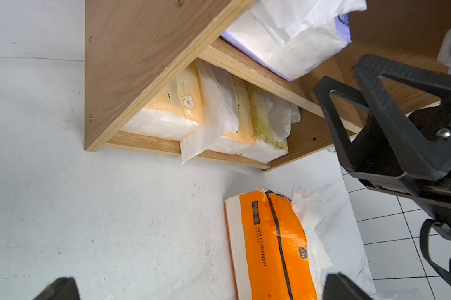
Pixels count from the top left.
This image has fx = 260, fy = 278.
[INFO] gripper lateral delta to the pale orange pack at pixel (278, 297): right by 9.5 centimeters
[INFO] the pale orange pack depth: 28.5 centimeters
[INFO] Aim at the pale orange pack image vertical direction: down
